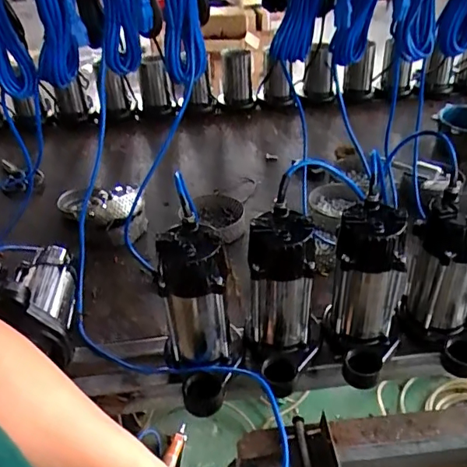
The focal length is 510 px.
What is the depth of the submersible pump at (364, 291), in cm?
74.5
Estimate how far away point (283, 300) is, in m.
0.689
